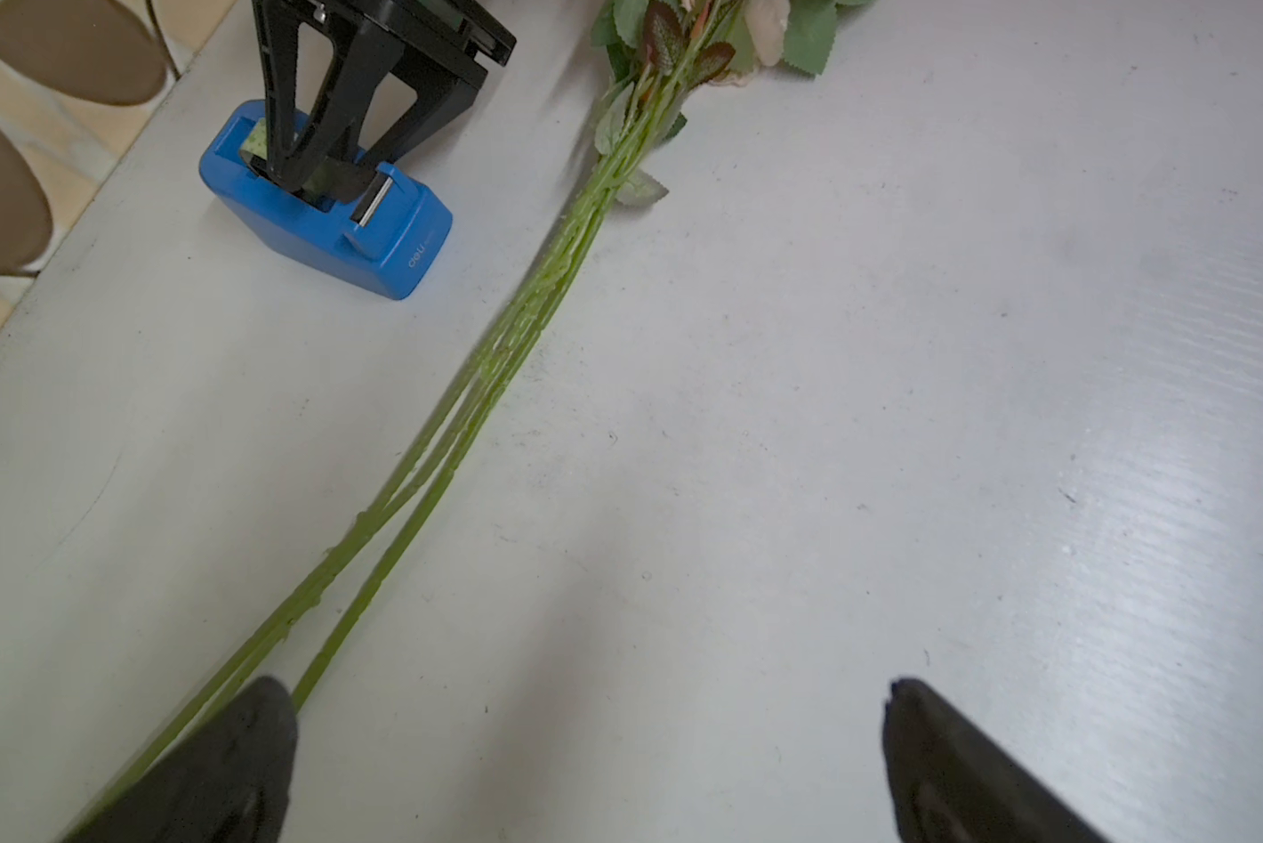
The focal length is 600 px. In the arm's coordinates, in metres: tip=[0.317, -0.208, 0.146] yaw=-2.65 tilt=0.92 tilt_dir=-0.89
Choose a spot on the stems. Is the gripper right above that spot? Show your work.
Stems: at (443, 436)
Where the gripper would land: (680, 688)
Offset right in the picture ≈ -0.098 m
Offset up in the picture ≈ 0.096 m
Picture right, in the arm's axes = (cos(yaw), sin(yaw)) = (cos(-2.65), sin(-2.65)) = (-0.882, -0.472)
Picture up, in the arm's axes = (-sin(yaw), cos(yaw)) = (0.472, -0.882)
Move = offset right * picture right + offset up * picture up = -0.098 * (-0.882, -0.472) + 0.096 * (0.472, -0.882) = (0.132, -0.038) m
Goal = tip + move = (0.317, -0.208) + (0.132, -0.038) = (0.449, -0.246) m
Distance to move = sqrt(0.132^2 + (-0.038)^2) = 0.137 m
Lined up (within 0.02 m)? 0.137 >= 0.02, so no
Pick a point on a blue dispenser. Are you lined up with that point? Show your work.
Blue dispenser: at (332, 231)
Where the gripper would land: (680, 688)
Offset right in the picture ≈ -0.145 m
Offset up in the picture ≈ 0.182 m
Picture right, in the arm's axes = (cos(yaw), sin(yaw)) = (cos(-2.65), sin(-2.65)) = (-0.882, -0.472)
Picture up, in the arm's axes = (-sin(yaw), cos(yaw)) = (0.472, -0.882)
Move = offset right * picture right + offset up * picture up = -0.145 * (-0.882, -0.472) + 0.182 * (0.472, -0.882) = (0.214, -0.092) m
Goal = tip + move = (0.317, -0.208) + (0.214, -0.092) = (0.531, -0.300) m
Distance to move = sqrt(0.214^2 + (-0.092)^2) = 0.233 m
Lined up (within 0.02 m)? 0.233 >= 0.02, so no
